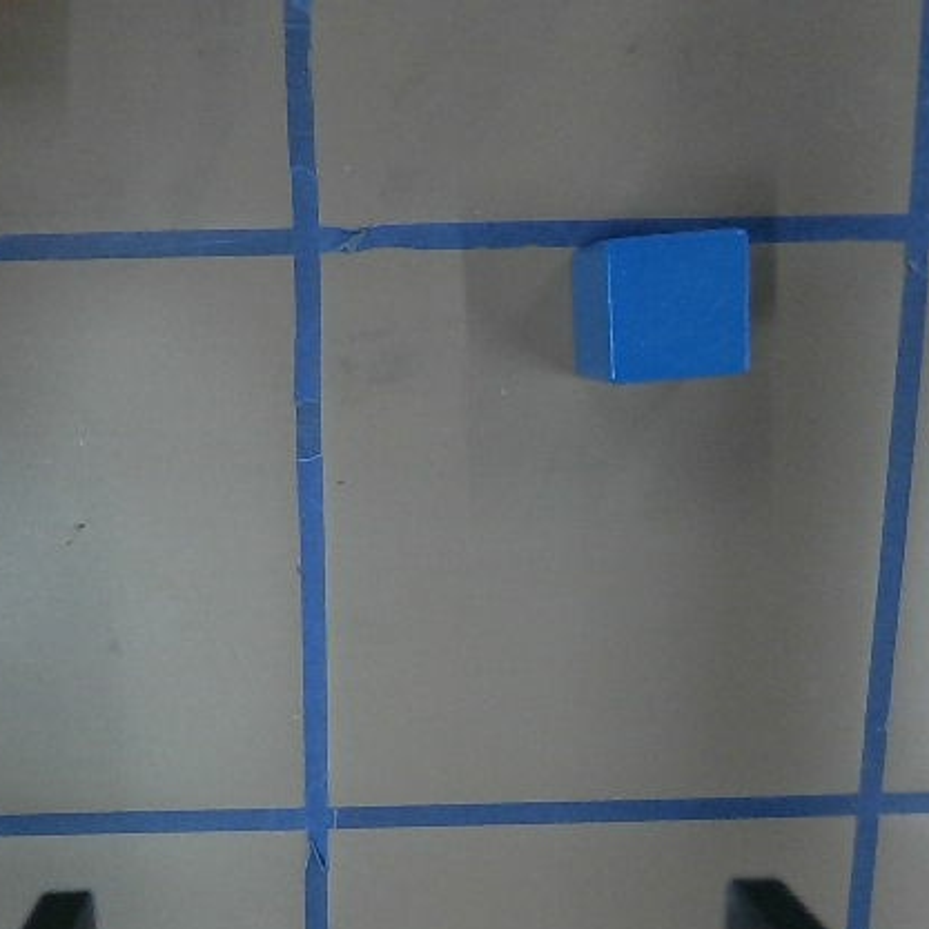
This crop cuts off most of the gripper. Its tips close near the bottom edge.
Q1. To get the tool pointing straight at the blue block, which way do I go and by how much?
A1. The in-plane displacement between the gripper axis and the blue block amounts to 10.3 centimeters to the right and 12.0 centimeters up.

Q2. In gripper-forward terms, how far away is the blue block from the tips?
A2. For the fingertips to be even with the blue block, the arm must advance 20.7 centimeters.

